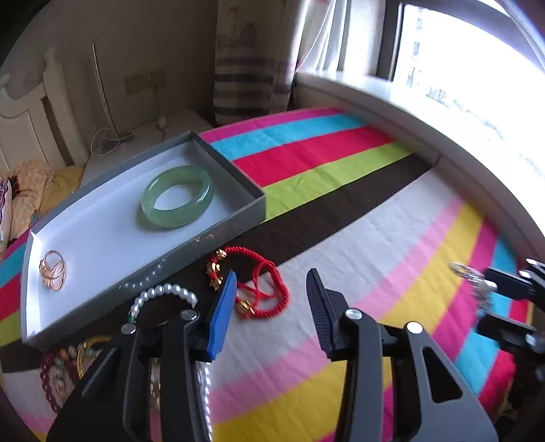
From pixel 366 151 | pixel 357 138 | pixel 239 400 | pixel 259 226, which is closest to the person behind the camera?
pixel 239 400

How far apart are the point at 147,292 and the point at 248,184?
0.128 meters

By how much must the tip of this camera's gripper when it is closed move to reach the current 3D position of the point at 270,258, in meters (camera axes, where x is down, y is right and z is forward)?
(-0.006, -0.001, 0.039)

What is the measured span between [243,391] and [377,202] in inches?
8.71

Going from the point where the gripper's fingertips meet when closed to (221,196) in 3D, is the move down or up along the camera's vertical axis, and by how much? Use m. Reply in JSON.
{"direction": "up", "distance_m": 0.063}

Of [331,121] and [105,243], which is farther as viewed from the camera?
[331,121]

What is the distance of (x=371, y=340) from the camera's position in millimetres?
60

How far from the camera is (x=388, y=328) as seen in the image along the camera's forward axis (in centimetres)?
7.0

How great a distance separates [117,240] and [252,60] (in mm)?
647

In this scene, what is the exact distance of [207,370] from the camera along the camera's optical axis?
0.362 ft

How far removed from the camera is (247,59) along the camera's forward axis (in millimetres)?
515

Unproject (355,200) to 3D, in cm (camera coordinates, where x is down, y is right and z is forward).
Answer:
(-2.5, 9.1, 21.6)

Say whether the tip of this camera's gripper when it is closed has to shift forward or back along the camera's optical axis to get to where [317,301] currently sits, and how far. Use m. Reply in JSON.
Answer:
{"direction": "back", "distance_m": 0.035}

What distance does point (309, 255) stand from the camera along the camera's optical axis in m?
0.172

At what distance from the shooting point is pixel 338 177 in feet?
0.790

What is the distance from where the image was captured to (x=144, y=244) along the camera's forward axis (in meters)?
0.171

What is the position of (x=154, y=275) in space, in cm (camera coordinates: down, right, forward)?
(4.0, -9.0, 14.0)

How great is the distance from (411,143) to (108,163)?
0.851 meters

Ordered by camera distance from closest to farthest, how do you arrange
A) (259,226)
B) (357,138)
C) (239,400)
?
(239,400) < (259,226) < (357,138)

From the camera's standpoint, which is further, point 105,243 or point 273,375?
point 105,243

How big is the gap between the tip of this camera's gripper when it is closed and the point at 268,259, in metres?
0.038

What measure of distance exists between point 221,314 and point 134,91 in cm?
96.9

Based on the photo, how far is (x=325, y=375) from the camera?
11.0cm

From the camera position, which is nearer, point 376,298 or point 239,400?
point 239,400

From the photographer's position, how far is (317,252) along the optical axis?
6.86 inches

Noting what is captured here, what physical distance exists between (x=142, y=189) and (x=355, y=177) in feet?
0.858

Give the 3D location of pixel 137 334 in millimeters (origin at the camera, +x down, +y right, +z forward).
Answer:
(44, -53, 62)
